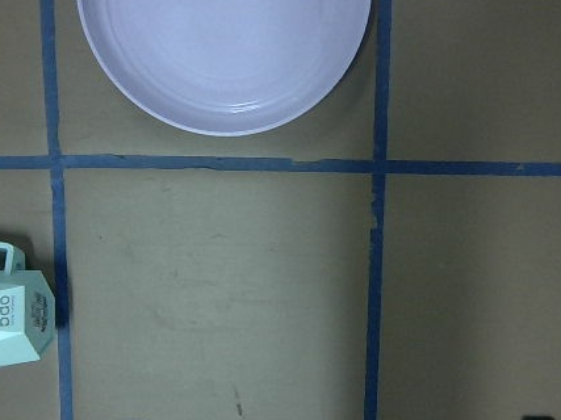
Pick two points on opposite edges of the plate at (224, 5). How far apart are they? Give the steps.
Physical span ≈ 19.5 cm
Opposite edges: (80, 17), (368, 17)
Apparent span = 368 - 80 = 288 px
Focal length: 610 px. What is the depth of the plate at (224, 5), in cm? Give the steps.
Depth = focal length * physical span / apparent span = 610 * 19.5 / 288 = 41.3 cm
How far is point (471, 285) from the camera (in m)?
0.458
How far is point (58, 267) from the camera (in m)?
0.468
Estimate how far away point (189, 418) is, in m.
0.483
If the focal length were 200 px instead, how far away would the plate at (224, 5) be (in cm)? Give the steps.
Depth = focal length * physical span / apparent span = 200 * 19.5 / 288 = 13.5 cm
